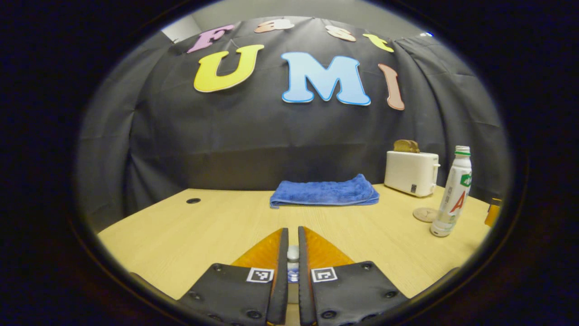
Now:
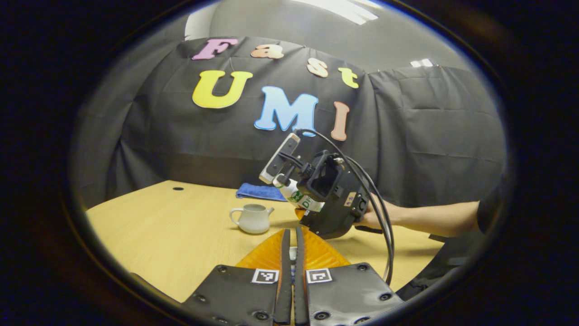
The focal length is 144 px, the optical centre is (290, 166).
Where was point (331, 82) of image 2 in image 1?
[363, 45]
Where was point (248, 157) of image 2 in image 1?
[282, 144]
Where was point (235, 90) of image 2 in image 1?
[246, 63]
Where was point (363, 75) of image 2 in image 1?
[391, 41]
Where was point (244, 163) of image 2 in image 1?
[278, 153]
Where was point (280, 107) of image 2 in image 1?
[313, 73]
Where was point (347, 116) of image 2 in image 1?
[397, 81]
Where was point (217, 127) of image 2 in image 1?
[232, 111]
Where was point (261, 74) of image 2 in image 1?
[274, 44]
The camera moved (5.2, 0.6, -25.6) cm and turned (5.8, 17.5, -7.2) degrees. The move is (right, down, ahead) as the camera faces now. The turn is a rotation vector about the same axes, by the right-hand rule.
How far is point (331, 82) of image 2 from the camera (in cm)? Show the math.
Same point in image 1: (363, 45)
Lens distortion: too large to triangulate
Estimated depth ≈ 92.4 cm
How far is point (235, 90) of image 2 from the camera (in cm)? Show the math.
Same point in image 1: (246, 63)
Lens distortion: too large to triangulate
Estimated depth ≈ 72.1 cm
